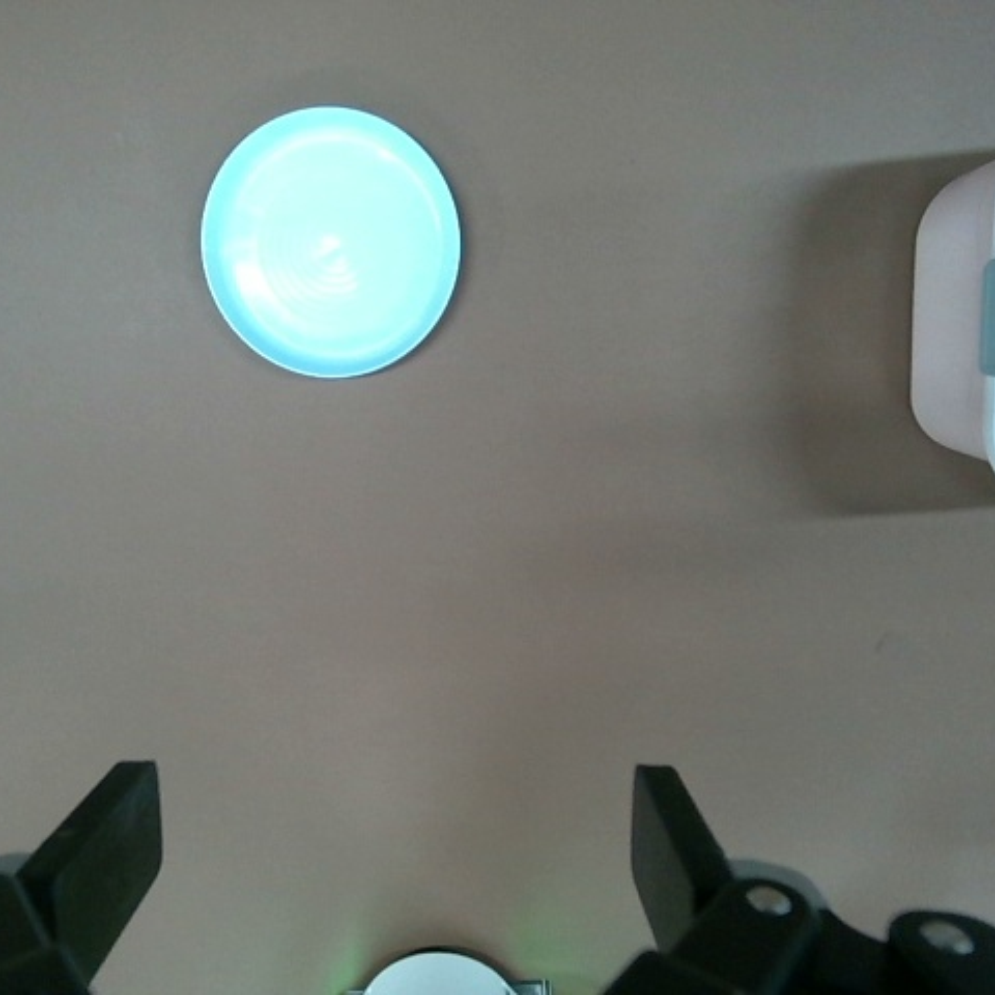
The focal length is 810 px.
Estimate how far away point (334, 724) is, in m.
0.668
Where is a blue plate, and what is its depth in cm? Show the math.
Position in the image: (330, 249)
Edges: (330, 108), (330, 376)
Size in pixels = 376 − 108 = 268 px
Physical size ≈ 18.4 cm
Distance = focal length × physical size ÷ size in pixels = 810 × 18.4 ÷ 268 = 55.6 cm
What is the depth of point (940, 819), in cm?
67.5
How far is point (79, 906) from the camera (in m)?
0.119
